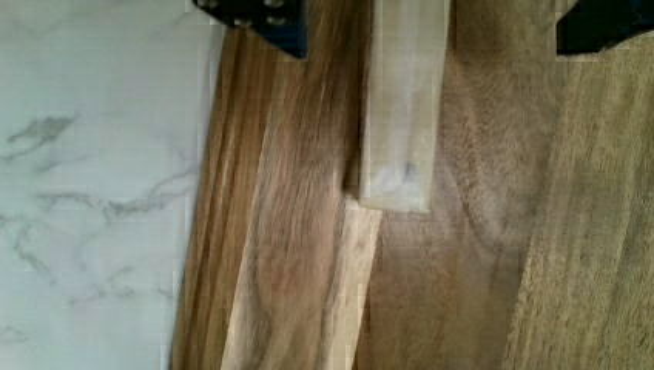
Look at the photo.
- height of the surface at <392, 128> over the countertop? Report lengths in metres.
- Approximately 0.048 metres.
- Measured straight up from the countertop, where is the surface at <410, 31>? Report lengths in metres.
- Approximately 0.049 metres.
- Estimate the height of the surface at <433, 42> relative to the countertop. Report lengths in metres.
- Approximately 0.049 metres.
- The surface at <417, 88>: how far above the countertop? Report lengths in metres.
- Approximately 0.048 metres.
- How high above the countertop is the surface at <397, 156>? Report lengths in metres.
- Approximately 0.048 metres.
